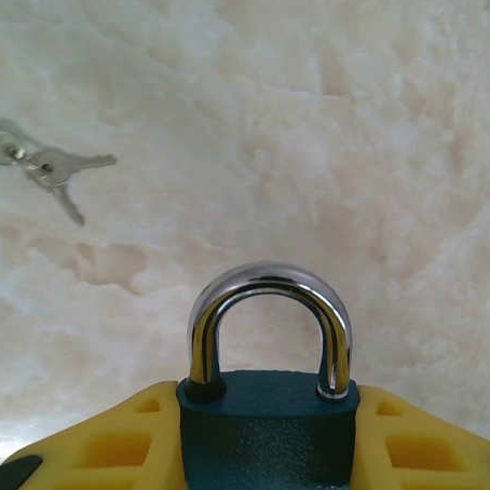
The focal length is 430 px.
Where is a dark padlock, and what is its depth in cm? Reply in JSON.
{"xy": [267, 434], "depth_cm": 7.6}
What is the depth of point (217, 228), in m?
0.267
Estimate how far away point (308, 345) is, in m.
0.325
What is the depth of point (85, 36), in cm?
21.0
